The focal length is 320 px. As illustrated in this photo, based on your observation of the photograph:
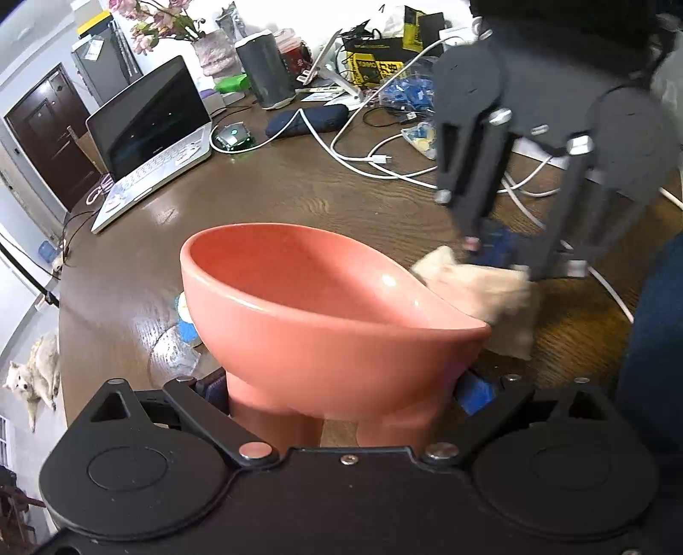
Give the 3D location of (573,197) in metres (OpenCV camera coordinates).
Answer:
(0.108, -0.041, 0.121)

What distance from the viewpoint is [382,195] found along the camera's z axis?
1.055 feet

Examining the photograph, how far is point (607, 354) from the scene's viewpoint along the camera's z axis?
0.163 m

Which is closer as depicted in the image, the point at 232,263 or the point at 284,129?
the point at 232,263

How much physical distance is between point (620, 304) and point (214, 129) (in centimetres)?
76.6

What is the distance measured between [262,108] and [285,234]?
568 millimetres

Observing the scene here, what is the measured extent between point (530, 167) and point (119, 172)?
88.4 cm

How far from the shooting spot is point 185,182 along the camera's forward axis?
1.646 ft

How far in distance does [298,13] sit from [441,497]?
0.886m

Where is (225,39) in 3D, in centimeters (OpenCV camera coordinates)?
(-37.8, -74.4, 70.8)

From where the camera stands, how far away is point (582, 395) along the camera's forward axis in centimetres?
7.5

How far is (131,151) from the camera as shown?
62.1 cm

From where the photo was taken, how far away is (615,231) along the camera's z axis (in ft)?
0.366

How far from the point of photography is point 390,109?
0.436 meters

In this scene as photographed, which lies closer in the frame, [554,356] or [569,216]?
[569,216]

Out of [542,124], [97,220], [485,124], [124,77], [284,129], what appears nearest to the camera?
[542,124]

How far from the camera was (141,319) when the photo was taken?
0.314 m

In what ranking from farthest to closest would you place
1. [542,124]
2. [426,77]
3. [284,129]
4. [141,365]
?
1. [284,129]
2. [426,77]
3. [141,365]
4. [542,124]

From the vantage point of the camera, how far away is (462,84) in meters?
0.151

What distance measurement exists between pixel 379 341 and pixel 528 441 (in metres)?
0.043

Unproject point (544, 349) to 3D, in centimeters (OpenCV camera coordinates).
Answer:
(13.3, 4.6, 18.4)

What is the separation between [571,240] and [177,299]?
354 mm

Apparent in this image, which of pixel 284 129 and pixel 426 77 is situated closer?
pixel 426 77
